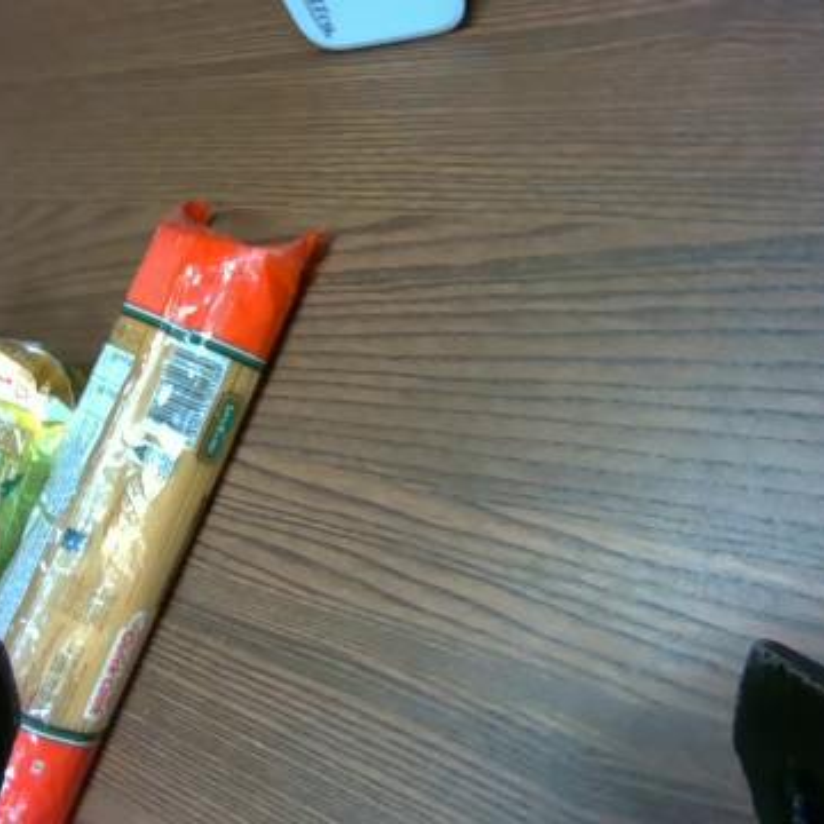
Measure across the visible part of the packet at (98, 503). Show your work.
True size ≈ 7.1 cm
Edge pixels: (49, 482), (189, 543)
Size in the image = √((189 − 49)² + (543 − 482)²) = 153 px
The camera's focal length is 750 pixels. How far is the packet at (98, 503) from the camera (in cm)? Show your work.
Depth = focal length × true size ÷ size in the image = 750 × 7.1 ÷ 153 = 34.8 cm
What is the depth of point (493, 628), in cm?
27.6
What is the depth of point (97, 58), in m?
0.473
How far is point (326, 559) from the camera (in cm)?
31.3
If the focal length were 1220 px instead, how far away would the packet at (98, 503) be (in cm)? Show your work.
Depth = focal length × true size ÷ size in the image = 1220 × 7.1 ÷ 153 = 56.6 cm
